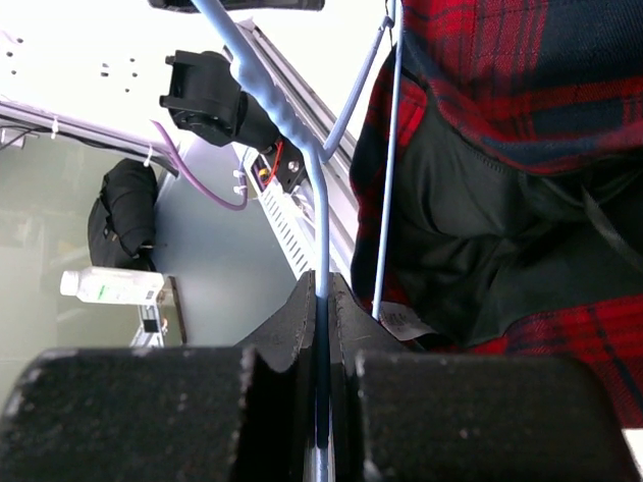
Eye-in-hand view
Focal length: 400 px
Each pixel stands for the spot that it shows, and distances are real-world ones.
What's the spatial distance between the spot at pixel (195, 265) and the spot at pixel (222, 291)?
Answer:
5.2 inches.
Say the depth of the spot at pixel (106, 278).
Answer:
29.8 inches.
Please report the distance between the lens and the spot at pixel (449, 280).
Answer:
11.6 inches.
Tell me which of the spot at pixel (182, 192) and the spot at pixel (222, 291) is more distant from the lens.
Answer:
The spot at pixel (182, 192).
Any idea how far the spot at pixel (449, 280) is from the spot at pixel (261, 286)?
Answer:
12.1 inches.
Say which is nearer to the lens: the spot at pixel (261, 286) or the spot at pixel (195, 265).
Answer:
The spot at pixel (261, 286).
